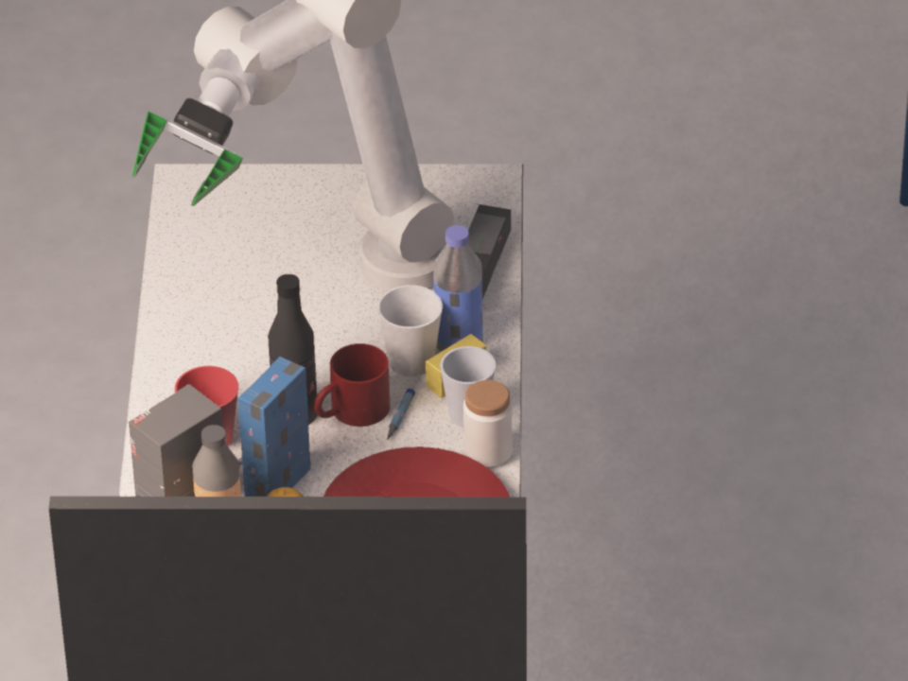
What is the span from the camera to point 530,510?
6446 mm

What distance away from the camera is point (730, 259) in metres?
6.88

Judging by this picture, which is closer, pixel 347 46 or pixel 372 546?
pixel 372 546

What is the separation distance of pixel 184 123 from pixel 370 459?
494mm

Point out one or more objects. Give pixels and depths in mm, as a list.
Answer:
- jar (487, 423): 5295 mm
- box (274, 429): 5227 mm

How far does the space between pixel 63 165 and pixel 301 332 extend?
1.85 meters

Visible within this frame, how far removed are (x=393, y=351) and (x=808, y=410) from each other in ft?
4.33

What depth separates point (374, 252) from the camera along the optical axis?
5.62 m

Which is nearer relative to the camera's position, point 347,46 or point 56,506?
point 56,506

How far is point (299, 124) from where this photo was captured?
7.16 m

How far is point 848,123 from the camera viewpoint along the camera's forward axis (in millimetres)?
7137

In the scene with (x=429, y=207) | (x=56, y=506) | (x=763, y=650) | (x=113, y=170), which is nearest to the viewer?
(x=56, y=506)

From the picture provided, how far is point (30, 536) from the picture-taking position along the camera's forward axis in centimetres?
641.9

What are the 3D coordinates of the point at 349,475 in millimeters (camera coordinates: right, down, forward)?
(-135, 174, 5325)

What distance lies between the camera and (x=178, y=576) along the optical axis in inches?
186.14

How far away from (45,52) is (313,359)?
2.10 m

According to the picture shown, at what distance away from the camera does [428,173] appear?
5.79m

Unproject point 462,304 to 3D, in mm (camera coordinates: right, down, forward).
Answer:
(11, -48, 5449)
